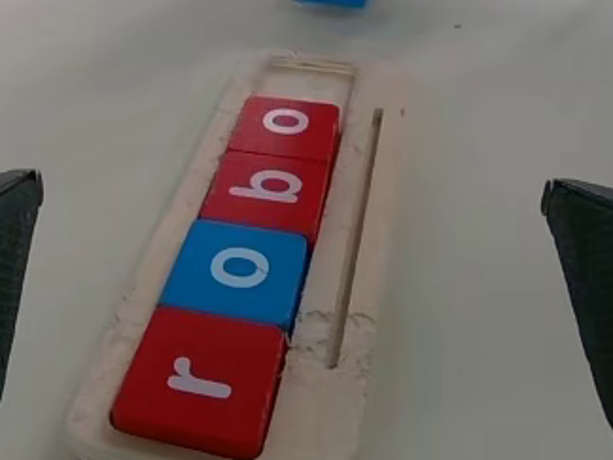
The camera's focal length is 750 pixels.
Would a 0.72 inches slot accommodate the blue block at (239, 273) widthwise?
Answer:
no
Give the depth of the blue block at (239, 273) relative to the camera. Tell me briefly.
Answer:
Somewhere near 6.7 inches.
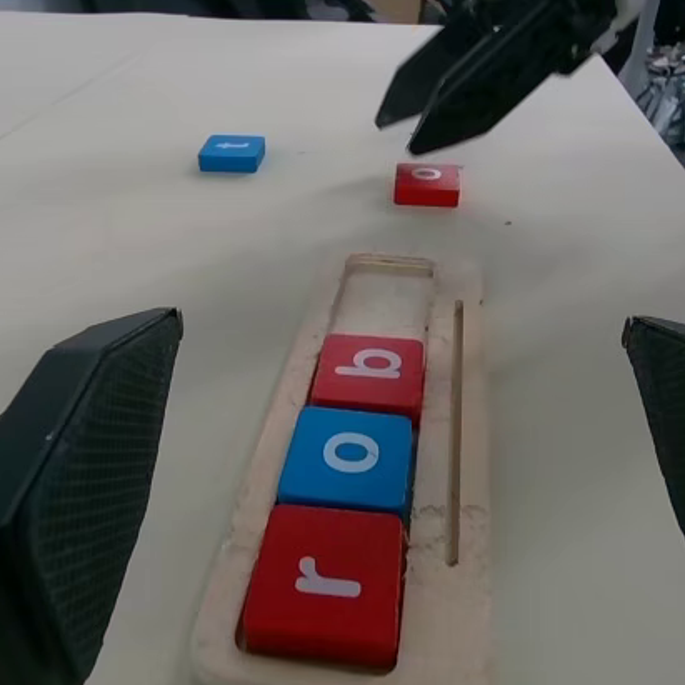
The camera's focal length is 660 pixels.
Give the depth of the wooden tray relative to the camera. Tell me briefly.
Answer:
Somewhere near 9.1 inches.
